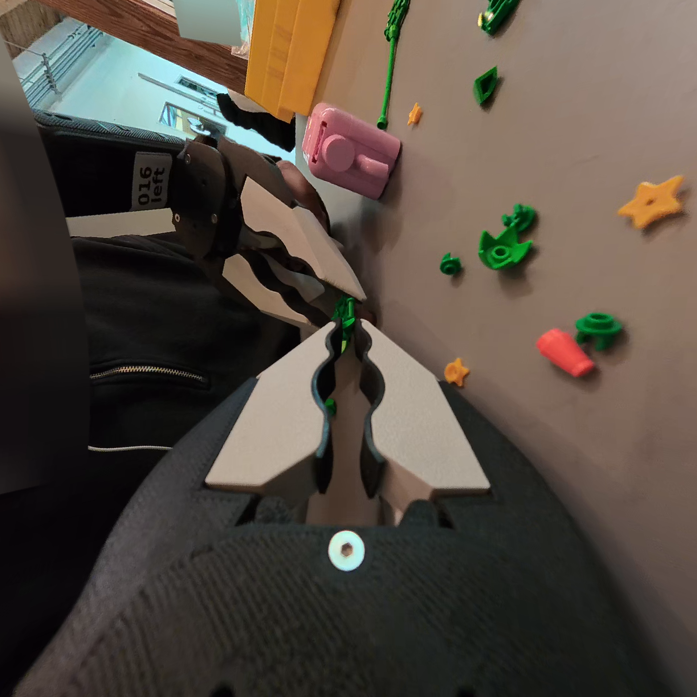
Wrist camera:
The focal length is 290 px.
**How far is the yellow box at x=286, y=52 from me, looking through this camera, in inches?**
16.6

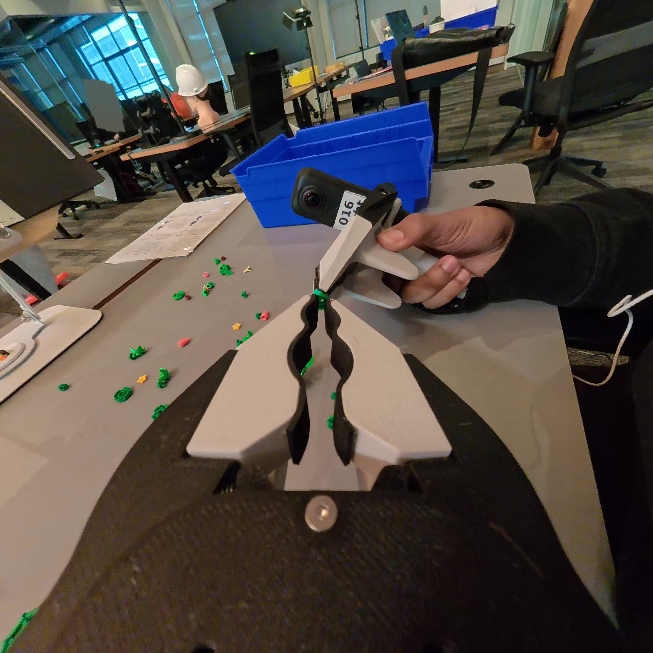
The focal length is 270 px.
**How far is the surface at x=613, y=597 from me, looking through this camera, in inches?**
4.8

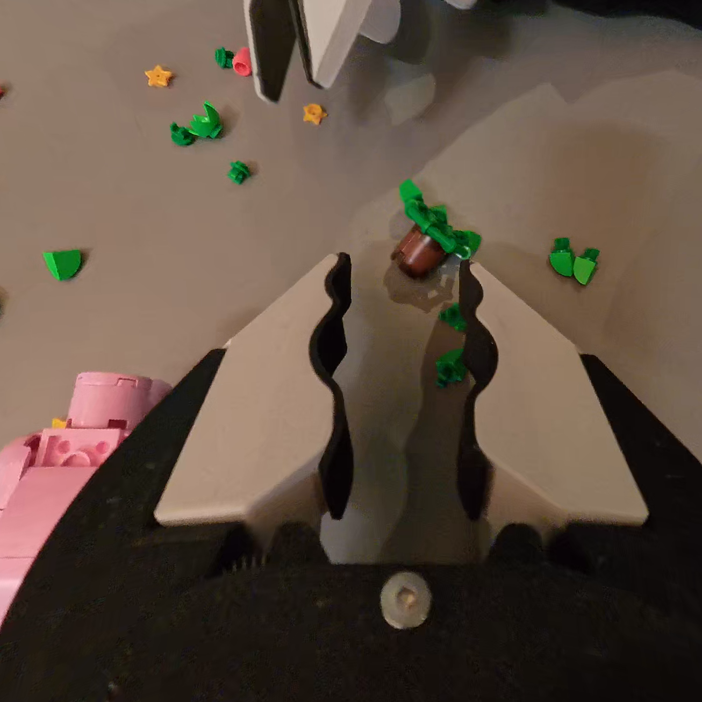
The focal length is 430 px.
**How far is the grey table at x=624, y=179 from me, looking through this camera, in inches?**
6.7

